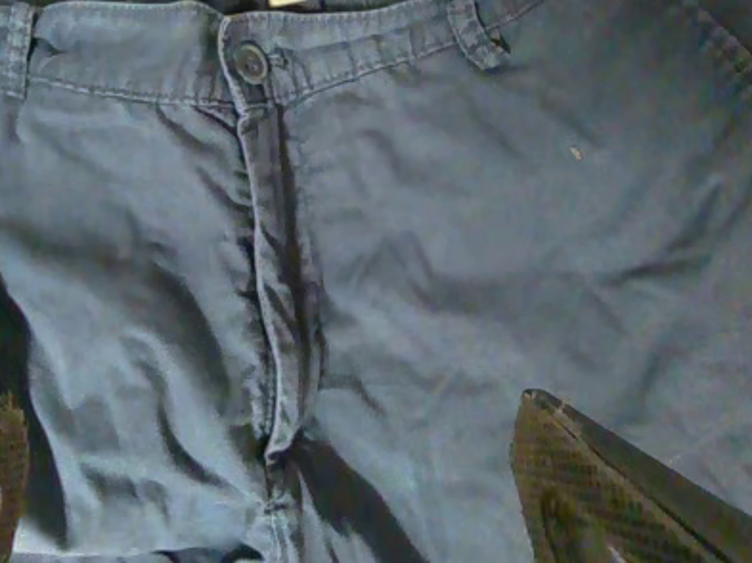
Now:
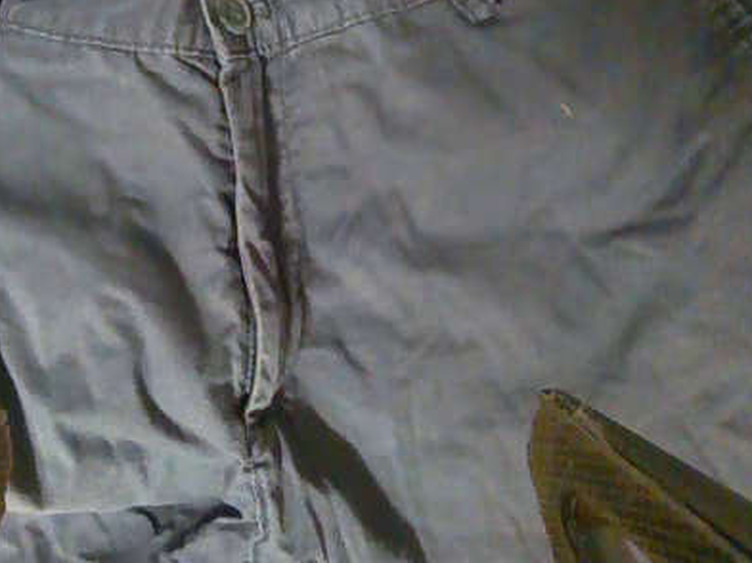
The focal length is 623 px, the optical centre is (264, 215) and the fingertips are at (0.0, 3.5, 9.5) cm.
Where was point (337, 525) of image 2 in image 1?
out of view
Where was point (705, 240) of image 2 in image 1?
[720, 281]
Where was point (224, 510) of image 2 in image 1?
[245, 551]
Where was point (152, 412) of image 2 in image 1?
[175, 452]
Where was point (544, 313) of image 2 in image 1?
[561, 353]
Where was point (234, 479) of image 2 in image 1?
[255, 521]
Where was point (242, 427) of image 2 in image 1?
[262, 469]
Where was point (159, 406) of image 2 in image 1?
[182, 447]
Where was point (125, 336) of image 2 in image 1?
[149, 376]
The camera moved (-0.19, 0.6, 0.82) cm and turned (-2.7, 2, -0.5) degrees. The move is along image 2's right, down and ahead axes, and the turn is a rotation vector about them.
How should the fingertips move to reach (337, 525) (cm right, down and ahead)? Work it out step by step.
Match in image 1: out of view, so can't triangulate
Depth by eye ~ 26.8 cm
Right of the camera = (x - centre x) * depth / focal length = (337 - 264) * 26.8 / 623 = 3.1 cm
Down from the camera = (y - centre y) * depth / focal length = (525 - 215) * 26.8 / 623 = 13.3 cm
Offset = (right, down, depth) - fingertips = (3.1, 13.3, 26.8) - (0.0, 3.5, 9.5) = (3.1, 9.8, 17.3) cm
Would the fingertips close on that exact spot? no
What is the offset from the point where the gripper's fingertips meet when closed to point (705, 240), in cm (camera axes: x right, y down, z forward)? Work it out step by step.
Match in image 1: (720, 281)
Lens distortion: small
Corrected for the turn = (720, 281) rotated by (2.7, -2, 0.5) degrees = (685, 254)
Disparity in x = 685 - 705 = -20 px
Pixels from centre = 685 - 264 = 421 px
Depth = (focal length * move right - pixels from centre * move ahead) / disparity = (623 * (-0.19) - 421 * 0.82) / (-20) = (-118.37 - 345.22) / (-20) = -463.59 / (-20) = 23.2 cm
Right of the camera ~ 16.7 cm
Down from the camera ~ 0.9 cm
Offset = (right, down, depth) - fingertips = (16.7, 0.9, 23.2) - (0.0, 3.5, 9.5) = (16.7, -2.6, 13.7) cm
Would the fingertips close on that exact spot? no
